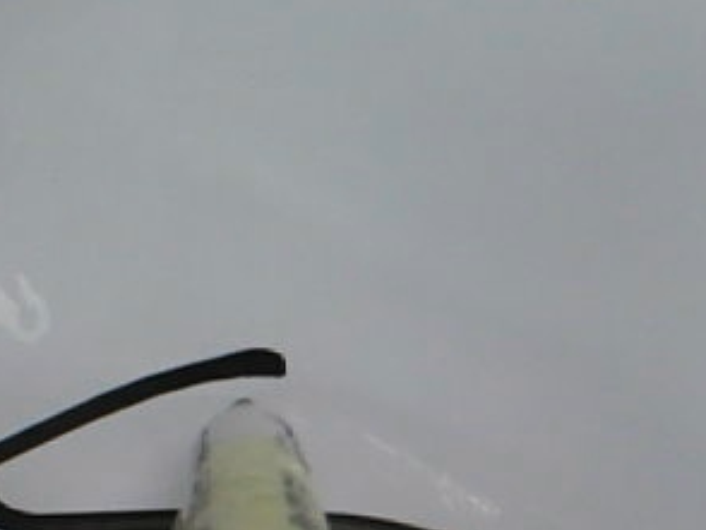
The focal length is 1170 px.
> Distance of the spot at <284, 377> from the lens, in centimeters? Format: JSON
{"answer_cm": 19.6}
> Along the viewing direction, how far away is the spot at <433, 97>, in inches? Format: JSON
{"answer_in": 7.8}
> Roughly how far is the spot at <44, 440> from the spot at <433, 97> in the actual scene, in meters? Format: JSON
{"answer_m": 0.090}
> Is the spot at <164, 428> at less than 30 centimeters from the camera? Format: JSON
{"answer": true}
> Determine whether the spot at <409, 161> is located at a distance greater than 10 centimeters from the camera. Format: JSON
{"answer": true}
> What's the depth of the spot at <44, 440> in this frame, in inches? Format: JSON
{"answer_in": 8.0}
